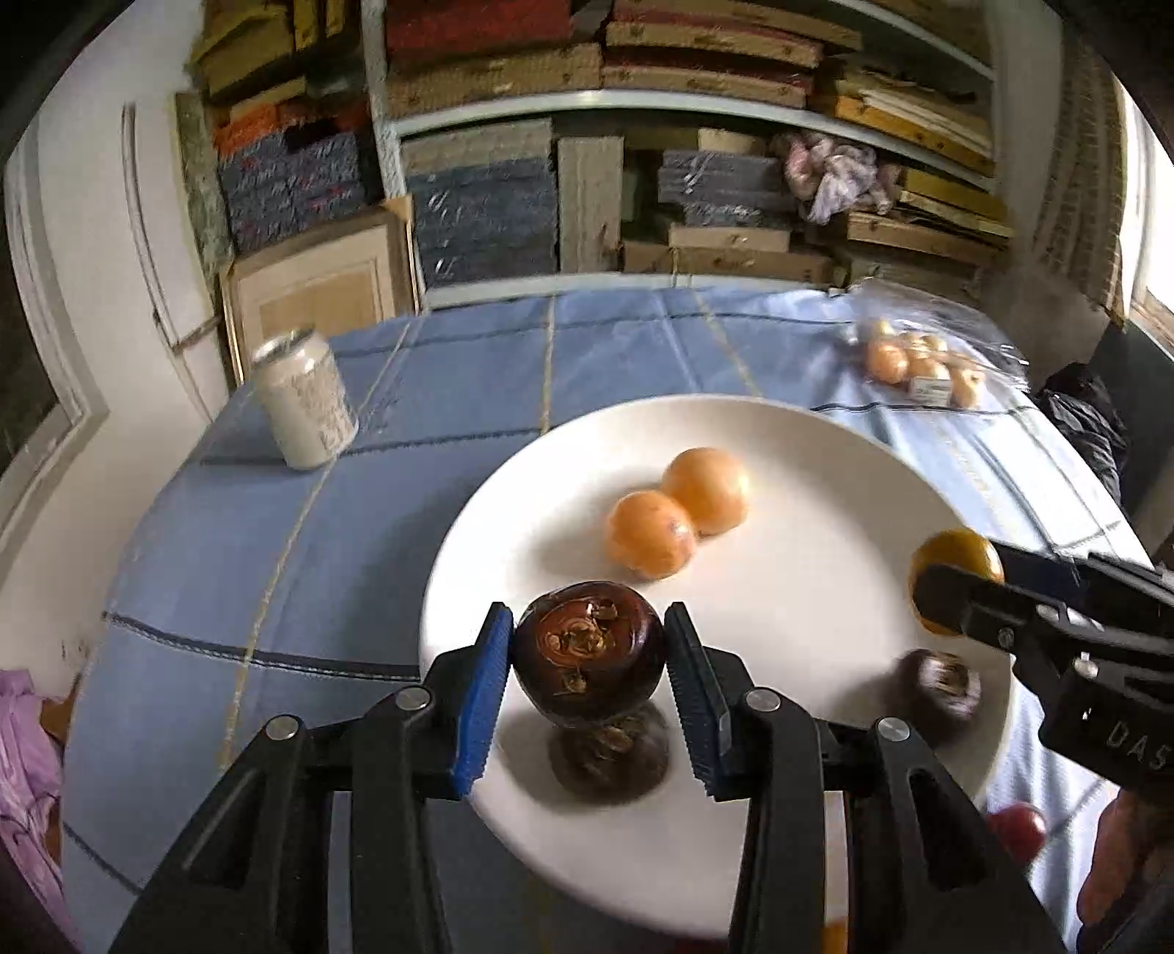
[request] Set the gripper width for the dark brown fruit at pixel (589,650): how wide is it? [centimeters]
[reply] 3.9 cm
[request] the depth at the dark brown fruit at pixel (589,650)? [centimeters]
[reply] 10.5 cm
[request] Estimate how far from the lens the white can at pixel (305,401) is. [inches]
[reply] 9.7 in
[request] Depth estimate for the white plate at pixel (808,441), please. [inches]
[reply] 9.2 in
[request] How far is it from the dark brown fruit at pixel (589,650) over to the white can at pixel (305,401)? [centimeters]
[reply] 25.2 cm
